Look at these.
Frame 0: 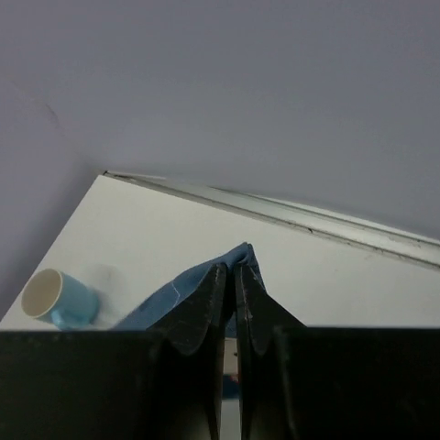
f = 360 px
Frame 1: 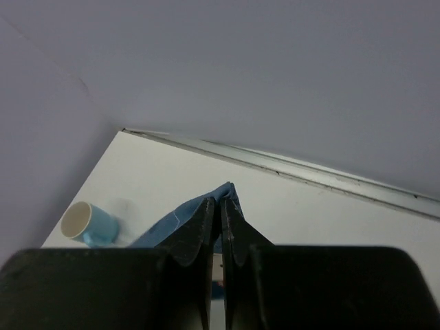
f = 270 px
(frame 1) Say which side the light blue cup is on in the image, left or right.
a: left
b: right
a
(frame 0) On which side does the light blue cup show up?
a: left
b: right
a
